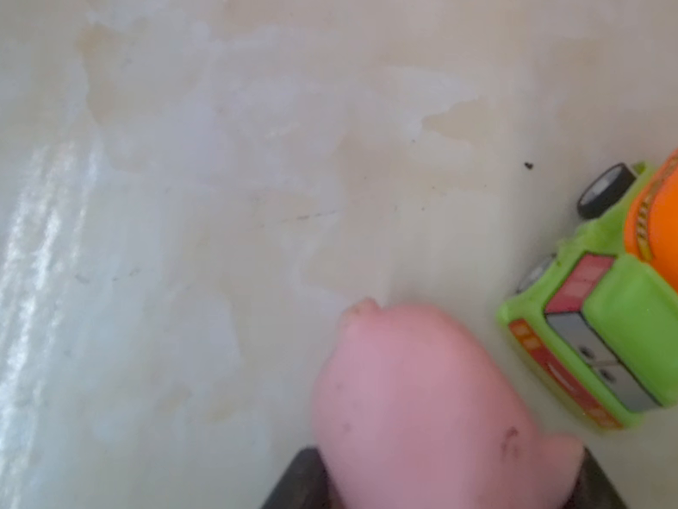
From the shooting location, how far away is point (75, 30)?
0.376 ft

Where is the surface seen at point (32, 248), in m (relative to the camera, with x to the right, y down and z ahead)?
(-0.051, -0.002, 0.111)

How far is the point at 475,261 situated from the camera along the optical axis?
0.114 metres

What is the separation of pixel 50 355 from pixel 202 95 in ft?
0.159

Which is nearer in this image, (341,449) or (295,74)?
(341,449)

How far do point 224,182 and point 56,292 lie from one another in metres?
0.032

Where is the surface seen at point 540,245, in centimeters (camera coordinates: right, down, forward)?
(4.2, -0.2, 11.5)

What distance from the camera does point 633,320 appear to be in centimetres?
8.5

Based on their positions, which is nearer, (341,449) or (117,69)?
(341,449)

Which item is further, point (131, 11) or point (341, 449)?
point (131, 11)

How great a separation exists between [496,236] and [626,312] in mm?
34

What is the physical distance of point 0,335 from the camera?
0.110 metres

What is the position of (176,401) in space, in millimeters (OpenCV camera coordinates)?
(-26, 22, 110)

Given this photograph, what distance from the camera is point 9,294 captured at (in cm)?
11.0

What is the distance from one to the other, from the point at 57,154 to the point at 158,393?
44 millimetres

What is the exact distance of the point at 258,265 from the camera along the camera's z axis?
0.113 meters

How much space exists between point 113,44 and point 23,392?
0.191 feet

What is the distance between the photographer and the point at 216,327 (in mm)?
111

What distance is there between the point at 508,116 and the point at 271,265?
5.6 cm

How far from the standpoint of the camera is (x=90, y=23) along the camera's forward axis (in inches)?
4.52

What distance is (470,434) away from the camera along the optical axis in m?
0.087
